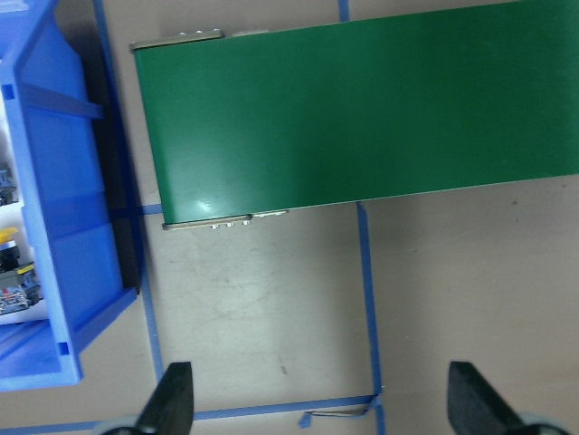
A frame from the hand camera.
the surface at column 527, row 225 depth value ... 444 millimeters
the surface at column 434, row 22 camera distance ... 350 millimeters
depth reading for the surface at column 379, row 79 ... 356 millimeters
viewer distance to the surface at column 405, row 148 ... 364 millimeters
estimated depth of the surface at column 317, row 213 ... 443 millimeters
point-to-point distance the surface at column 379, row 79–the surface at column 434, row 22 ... 64 millimeters
